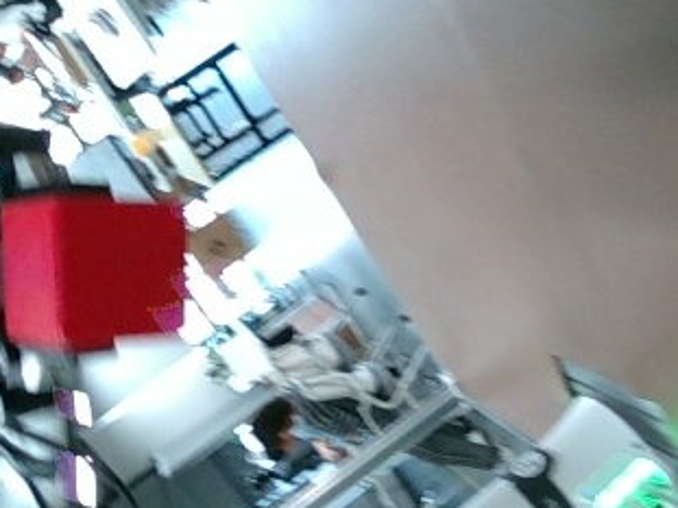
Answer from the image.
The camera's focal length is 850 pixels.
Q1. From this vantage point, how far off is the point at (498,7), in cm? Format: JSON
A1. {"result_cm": 66.1}

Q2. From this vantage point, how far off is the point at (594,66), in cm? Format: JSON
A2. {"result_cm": 59.8}

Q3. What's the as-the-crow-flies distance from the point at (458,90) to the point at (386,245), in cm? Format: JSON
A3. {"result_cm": 55.9}

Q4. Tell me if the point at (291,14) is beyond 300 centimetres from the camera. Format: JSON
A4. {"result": false}

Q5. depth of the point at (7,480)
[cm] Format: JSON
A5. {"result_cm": 61.2}

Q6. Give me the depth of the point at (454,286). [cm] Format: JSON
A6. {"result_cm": 118.6}

